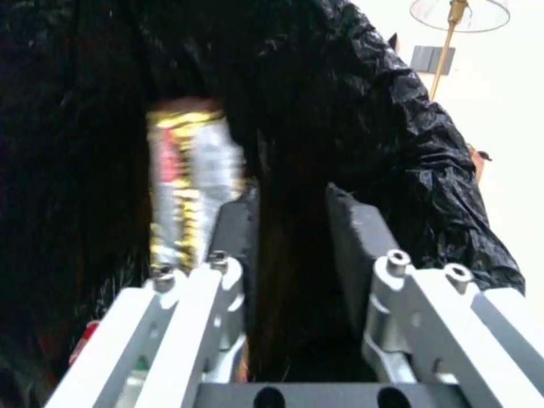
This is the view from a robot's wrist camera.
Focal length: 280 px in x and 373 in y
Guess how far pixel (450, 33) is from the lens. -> Approximately 1.02m
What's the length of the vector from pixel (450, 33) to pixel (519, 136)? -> Approximately 0.40m
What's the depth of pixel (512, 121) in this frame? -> Approximately 1.07m
